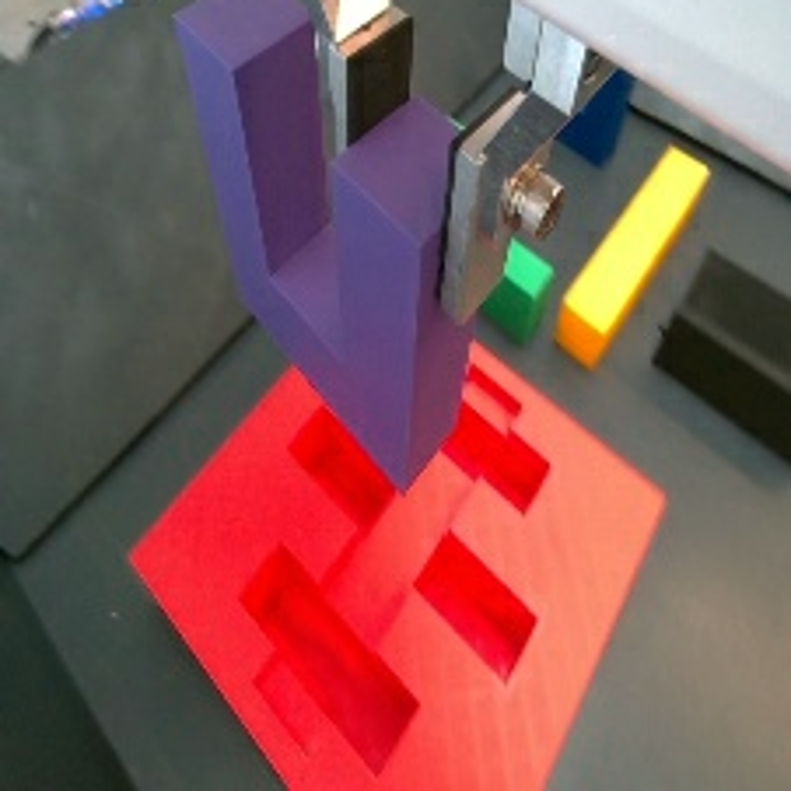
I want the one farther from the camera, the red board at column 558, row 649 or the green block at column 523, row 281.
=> green block
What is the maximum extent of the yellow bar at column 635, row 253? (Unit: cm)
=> 20.2
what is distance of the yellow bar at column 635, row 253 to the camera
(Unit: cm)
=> 45.1
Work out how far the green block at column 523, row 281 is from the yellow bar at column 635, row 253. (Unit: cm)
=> 10.4
